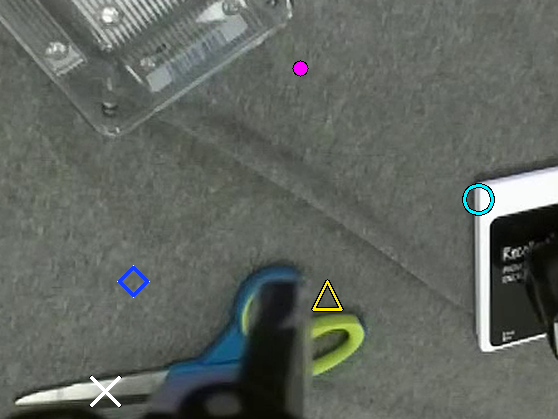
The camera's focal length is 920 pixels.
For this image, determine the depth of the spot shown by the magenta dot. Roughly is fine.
20 inches
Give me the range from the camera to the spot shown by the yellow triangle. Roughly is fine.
22 inches
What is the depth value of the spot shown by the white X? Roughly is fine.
22 inches
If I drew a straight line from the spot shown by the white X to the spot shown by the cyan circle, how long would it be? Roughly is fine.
10 inches
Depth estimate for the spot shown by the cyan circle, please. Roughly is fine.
22 inches
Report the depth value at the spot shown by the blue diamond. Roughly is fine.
21 inches
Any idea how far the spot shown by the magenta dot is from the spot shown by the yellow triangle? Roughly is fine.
6 inches
